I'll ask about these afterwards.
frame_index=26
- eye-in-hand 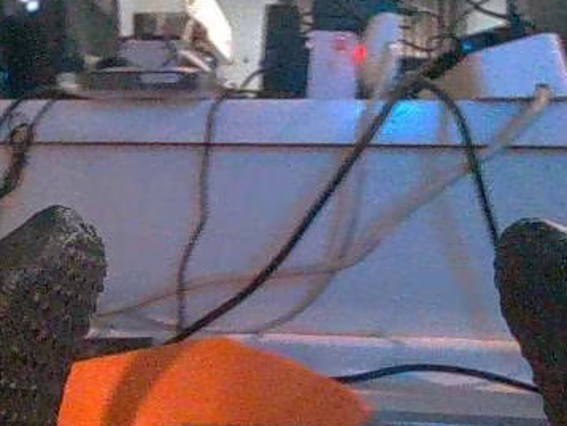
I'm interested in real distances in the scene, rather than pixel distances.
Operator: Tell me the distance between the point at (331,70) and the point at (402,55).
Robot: roughly 70 mm
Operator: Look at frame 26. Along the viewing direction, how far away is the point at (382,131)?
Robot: roughly 518 mm
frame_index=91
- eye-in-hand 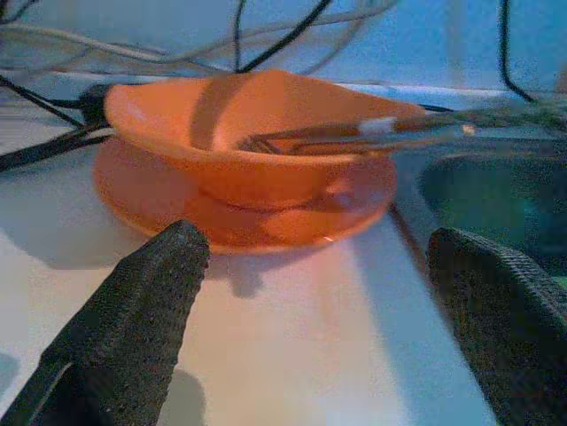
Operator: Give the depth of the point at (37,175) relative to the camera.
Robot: roughly 269 mm
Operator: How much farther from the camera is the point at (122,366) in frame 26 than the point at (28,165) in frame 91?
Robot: 160 mm
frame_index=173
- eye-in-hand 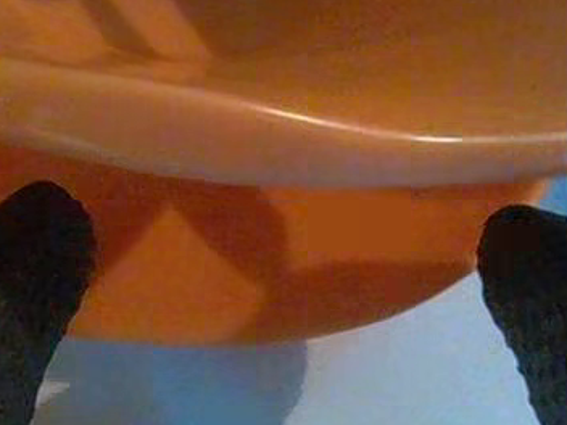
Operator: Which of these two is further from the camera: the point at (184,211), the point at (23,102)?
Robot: the point at (184,211)
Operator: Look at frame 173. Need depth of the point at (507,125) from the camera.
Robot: roughly 82 mm
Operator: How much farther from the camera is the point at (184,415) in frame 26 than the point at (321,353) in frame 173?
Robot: 309 mm
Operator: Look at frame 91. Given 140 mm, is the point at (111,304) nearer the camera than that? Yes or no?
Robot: yes
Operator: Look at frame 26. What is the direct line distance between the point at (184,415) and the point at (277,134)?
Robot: roughly 228 mm
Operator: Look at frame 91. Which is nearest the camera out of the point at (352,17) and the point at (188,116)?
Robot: the point at (188,116)
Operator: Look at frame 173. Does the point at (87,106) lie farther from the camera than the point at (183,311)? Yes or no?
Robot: no
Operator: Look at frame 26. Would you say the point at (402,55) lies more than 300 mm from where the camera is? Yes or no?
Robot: yes
